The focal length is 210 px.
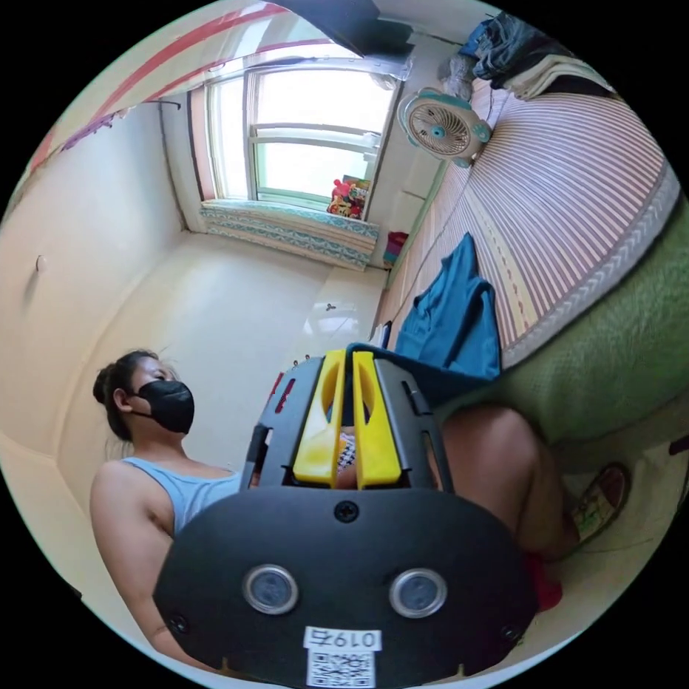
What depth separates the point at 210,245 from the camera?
3.673 m

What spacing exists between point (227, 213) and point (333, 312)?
117.62 inches

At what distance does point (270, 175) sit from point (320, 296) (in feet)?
8.369

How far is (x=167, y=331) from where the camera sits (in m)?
2.689

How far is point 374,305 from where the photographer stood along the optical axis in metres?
3.277

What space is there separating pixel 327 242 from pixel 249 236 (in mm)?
1678

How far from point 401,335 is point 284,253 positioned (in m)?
3.360

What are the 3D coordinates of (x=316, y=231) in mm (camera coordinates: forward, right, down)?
(3215, -485, -1928)

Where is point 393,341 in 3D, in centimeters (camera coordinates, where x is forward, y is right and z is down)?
(178.6, 43.3, -2.5)

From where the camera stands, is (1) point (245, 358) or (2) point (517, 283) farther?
(1) point (245, 358)

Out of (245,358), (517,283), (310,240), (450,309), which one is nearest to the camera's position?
(517,283)

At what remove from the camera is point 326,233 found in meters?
3.212

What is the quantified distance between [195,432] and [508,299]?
3.171 meters

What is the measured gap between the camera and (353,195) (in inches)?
112.42

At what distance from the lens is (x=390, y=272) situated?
364.0cm

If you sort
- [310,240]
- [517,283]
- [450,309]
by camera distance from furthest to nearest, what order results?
[310,240] → [450,309] → [517,283]

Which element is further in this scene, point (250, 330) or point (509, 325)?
point (250, 330)

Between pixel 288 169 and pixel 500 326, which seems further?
pixel 288 169

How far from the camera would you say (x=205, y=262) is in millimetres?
3442

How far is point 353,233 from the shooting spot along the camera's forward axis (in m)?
3.067

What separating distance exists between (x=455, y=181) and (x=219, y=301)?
11.598 feet

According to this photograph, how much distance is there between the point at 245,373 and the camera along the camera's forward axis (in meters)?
2.609

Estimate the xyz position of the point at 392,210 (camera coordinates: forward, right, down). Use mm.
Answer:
(2733, 728, -2042)
